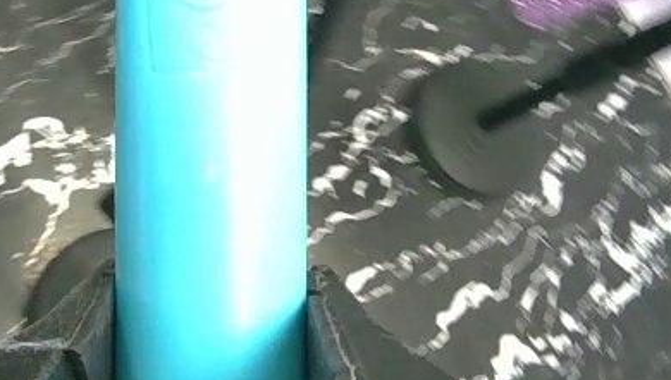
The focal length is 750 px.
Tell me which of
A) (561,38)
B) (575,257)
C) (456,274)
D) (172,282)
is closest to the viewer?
(172,282)

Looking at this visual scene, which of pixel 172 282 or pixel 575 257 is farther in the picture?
pixel 575 257

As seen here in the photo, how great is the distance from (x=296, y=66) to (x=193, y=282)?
39 millimetres

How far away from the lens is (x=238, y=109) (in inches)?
4.50

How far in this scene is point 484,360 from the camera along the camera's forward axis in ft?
1.774

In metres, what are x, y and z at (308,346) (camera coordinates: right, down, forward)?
(-0.005, 0.025, 0.119)

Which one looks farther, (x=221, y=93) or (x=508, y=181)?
(x=508, y=181)

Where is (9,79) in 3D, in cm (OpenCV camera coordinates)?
(-19.9, -6.7, 43.6)

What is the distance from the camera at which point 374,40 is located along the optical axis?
56.3 centimetres

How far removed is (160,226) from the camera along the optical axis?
11.3 cm

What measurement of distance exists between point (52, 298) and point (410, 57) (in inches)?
12.46

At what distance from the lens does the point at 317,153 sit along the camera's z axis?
1.704ft

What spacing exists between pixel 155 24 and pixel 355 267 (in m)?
0.408

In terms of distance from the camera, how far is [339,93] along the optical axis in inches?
21.21

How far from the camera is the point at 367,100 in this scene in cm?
54.8

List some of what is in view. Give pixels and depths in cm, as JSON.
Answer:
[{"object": "blue microphone", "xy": [210, 79], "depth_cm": 11.3}]

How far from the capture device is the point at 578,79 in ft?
1.553

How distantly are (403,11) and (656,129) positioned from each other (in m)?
0.256
